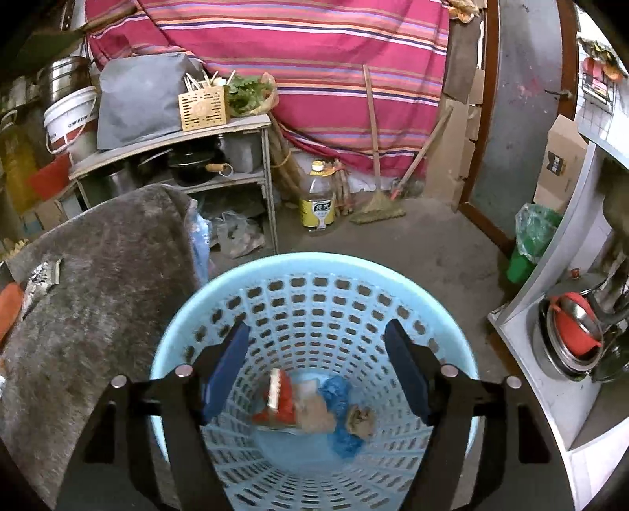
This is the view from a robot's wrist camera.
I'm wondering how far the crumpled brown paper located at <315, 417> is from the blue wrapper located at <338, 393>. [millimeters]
51 mm
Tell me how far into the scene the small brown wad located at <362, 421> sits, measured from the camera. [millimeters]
273 mm
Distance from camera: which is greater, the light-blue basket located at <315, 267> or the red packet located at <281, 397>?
the red packet
